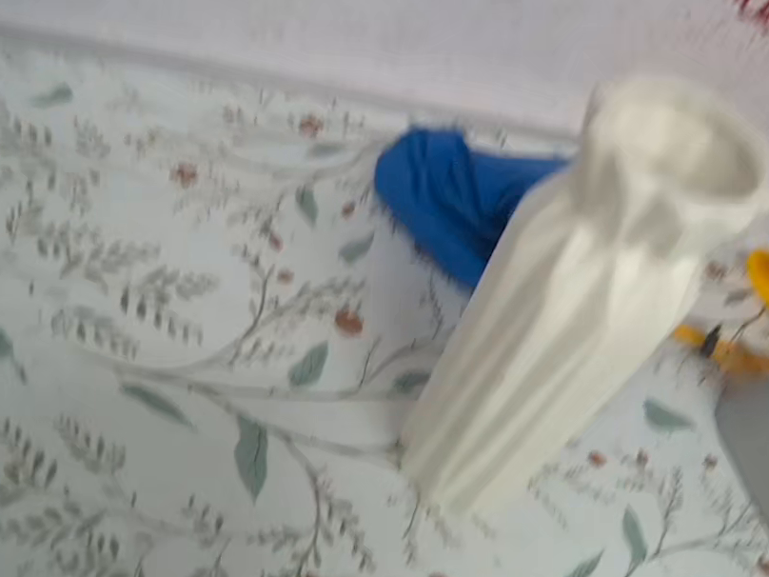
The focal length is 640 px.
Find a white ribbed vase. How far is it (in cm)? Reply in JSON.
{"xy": [586, 292], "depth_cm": 18.2}
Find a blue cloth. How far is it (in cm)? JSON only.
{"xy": [453, 193], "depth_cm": 35.6}
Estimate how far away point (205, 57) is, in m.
0.41
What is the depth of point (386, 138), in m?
0.41
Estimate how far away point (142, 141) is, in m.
0.36
